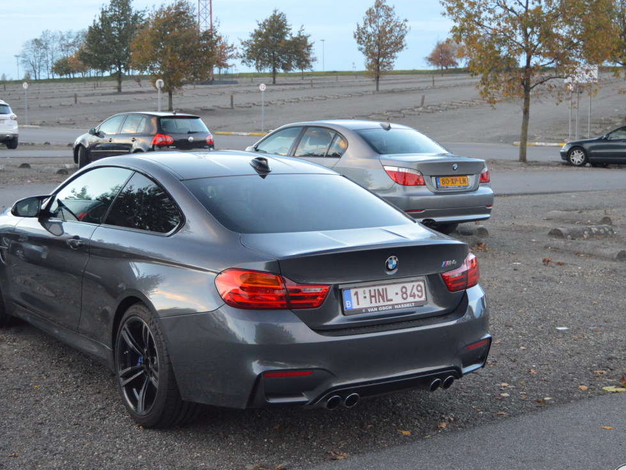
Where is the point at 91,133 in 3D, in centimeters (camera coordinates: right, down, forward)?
(-561, -256, 2037)

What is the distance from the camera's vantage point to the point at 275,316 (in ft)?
12.4

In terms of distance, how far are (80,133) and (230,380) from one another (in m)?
39.5

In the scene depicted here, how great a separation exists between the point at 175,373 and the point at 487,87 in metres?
26.0

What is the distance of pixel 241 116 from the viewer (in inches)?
2095

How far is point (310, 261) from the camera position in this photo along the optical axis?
3846 mm

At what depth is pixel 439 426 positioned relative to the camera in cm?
443

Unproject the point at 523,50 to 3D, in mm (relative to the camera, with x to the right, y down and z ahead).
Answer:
(7179, -6279, 27732)

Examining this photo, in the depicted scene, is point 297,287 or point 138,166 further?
point 138,166

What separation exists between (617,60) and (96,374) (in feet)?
127

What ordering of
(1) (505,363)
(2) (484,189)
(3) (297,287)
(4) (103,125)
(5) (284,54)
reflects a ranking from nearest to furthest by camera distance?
1. (3) (297,287)
2. (1) (505,363)
3. (2) (484,189)
4. (4) (103,125)
5. (5) (284,54)

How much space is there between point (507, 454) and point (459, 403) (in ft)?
2.58

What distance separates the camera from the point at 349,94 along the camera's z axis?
66926mm

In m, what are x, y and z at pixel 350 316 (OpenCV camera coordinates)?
(0.18, 0.39, 3.92)

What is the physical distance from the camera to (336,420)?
4525mm

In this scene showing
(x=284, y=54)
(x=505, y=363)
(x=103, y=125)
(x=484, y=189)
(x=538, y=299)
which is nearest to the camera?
(x=505, y=363)

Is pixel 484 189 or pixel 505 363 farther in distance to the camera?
pixel 484 189

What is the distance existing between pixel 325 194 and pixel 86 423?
6.19ft

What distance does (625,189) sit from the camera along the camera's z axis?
19.3 meters

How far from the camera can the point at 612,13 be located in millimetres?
43402

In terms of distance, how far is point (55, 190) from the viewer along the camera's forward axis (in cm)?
570

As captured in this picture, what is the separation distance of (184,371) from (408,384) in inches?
44.3

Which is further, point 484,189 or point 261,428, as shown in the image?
point 484,189
